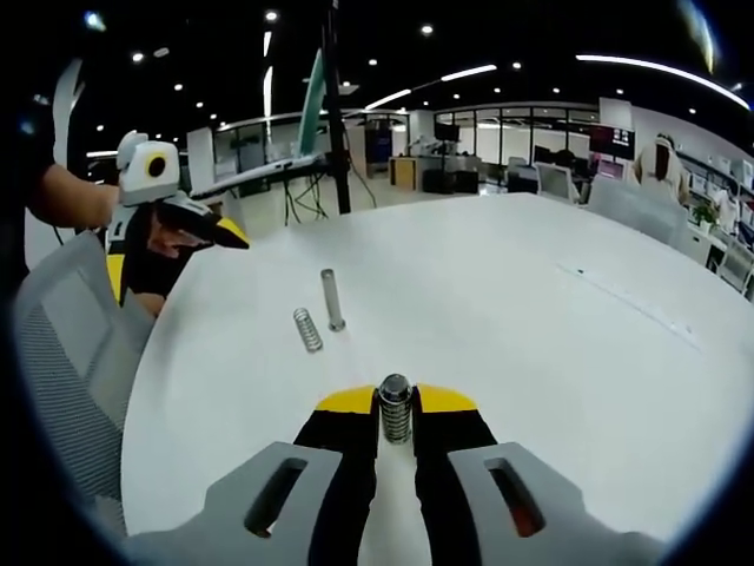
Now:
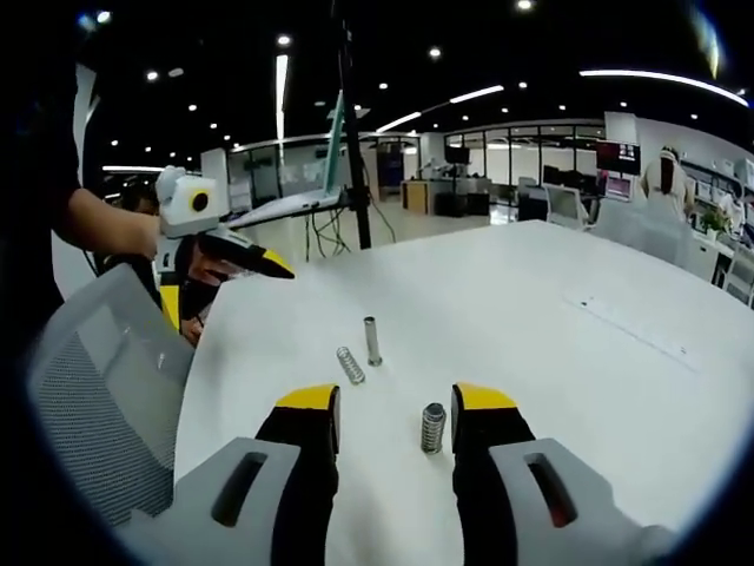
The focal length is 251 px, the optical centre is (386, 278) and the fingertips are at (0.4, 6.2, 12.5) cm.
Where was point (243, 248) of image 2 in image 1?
[199, 215]
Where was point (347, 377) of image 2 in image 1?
[304, 344]
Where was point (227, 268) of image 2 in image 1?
[185, 239]
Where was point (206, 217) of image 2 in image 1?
[164, 183]
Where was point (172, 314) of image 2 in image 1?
[114, 284]
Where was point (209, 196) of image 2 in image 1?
[166, 160]
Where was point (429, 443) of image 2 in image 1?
[395, 431]
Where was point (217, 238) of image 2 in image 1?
[174, 206]
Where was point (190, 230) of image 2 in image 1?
[146, 197]
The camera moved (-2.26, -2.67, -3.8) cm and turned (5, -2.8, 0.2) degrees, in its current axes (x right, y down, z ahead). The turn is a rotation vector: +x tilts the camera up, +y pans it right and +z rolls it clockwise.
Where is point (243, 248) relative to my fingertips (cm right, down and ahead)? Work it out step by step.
Same point in image 1: (199, 215)
Lens distortion: too large to triangulate
Depth: about 24.2 cm
Right of the camera: about -15.8 cm
Down from the camera: about -3.3 cm
Offset = (right, down, depth) - fingertips = (-15.8, -3.3, 24.2) - (0.4, 6.2, 12.5) = (-16.2, -9.5, 11.7) cm
Would the fingertips close on that exact spot? no
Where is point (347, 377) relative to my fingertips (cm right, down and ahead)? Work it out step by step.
Same point in image 1: (304, 344)
Lens distortion: too large to triangulate
Depth: about 24.9 cm
Right of the camera: about -4.1 cm
Down from the camera: about 10.6 cm
Offset = (right, down, depth) - fingertips = (-4.1, 10.6, 24.9) - (0.4, 6.2, 12.5) = (-4.5, 4.4, 12.4) cm
Would the fingertips close on that exact spot? no
